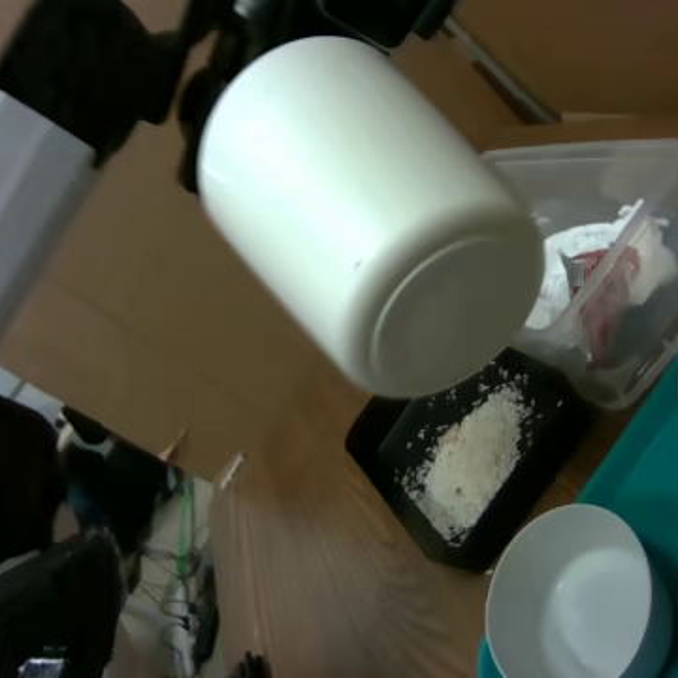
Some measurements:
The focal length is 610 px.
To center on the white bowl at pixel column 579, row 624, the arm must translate right.
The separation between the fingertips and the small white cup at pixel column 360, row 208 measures 2.9 in.
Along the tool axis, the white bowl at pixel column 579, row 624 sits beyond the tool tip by 8.4 in.
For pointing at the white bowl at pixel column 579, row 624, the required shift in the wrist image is down.
